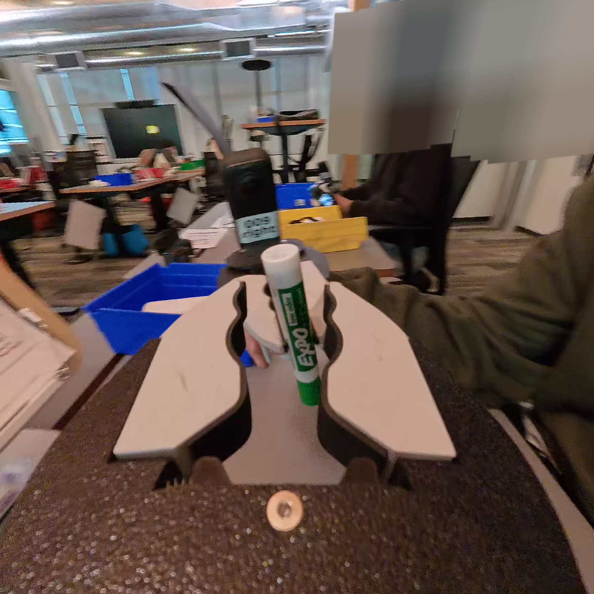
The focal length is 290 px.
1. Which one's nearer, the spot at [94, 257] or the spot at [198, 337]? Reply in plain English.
Looks like the spot at [198, 337].
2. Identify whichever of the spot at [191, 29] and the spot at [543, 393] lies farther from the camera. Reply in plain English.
It's the spot at [191, 29].
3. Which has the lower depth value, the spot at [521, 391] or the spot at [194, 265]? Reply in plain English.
The spot at [521, 391], by the look of it.
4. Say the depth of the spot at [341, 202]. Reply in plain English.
I'd say 120.6 centimetres.
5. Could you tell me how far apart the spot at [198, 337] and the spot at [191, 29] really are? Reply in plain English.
That's roughly 684.3 centimetres.
